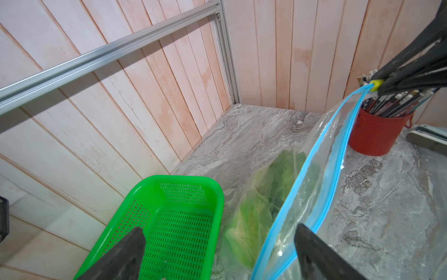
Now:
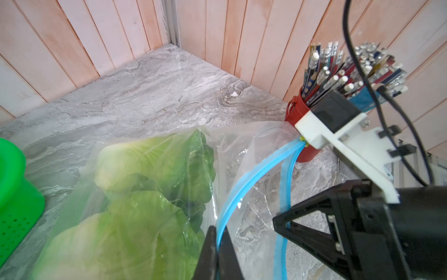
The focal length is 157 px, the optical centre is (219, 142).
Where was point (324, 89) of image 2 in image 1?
[380, 101]
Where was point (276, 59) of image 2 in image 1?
[324, 88]
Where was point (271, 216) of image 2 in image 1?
[371, 197]
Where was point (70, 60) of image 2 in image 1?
[190, 133]
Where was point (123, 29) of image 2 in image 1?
[211, 105]
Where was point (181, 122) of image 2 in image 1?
[270, 151]
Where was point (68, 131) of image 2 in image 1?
[205, 174]
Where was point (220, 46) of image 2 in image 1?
[274, 93]
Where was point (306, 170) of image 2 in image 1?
[388, 160]
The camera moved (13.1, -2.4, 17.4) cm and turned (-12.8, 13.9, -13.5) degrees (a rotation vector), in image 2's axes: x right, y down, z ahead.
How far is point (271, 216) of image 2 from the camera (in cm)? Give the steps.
Same point in image 1: (371, 197)
Lens distortion: small, but non-square pixels can throw off triangulation
Estimated depth ≈ 26.2 cm
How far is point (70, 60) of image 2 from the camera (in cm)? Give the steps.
Same point in image 1: (190, 133)
Lens distortion: small
Without the rotation = (190, 133) rotated by (12.8, -13.9, 13.5) degrees = (154, 82)
Parallax in x = 154 − 70 = 84 px
Pixels from centre = 154 − 219 = -65 px
Depth = (focal length × move right − pixels from centre × move ahead) / parallax = (157 × 13.1 − (-65) × 17.4) / 84 = (2056.7 − (-1131)) / 84 = 3187.7 / 84 = 37.9 cm
